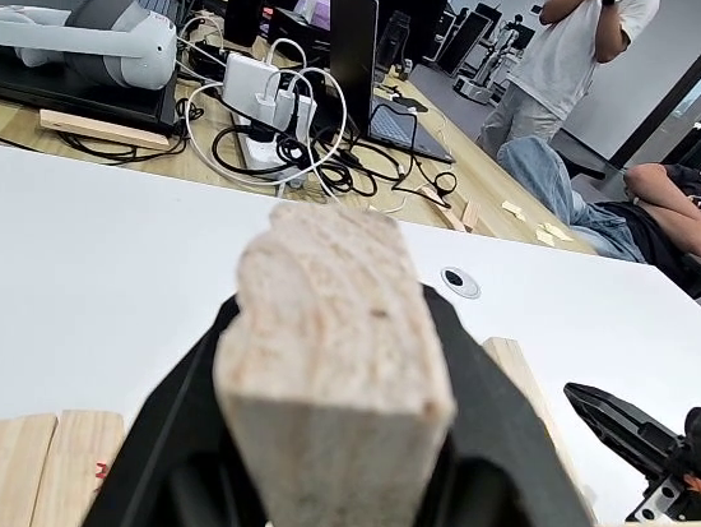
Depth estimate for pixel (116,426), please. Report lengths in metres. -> 0.236
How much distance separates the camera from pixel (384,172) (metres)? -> 0.718
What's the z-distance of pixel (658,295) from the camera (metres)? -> 0.734
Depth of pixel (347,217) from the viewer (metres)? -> 0.084
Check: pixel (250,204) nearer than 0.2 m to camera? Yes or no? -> no
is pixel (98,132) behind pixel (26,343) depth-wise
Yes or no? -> yes
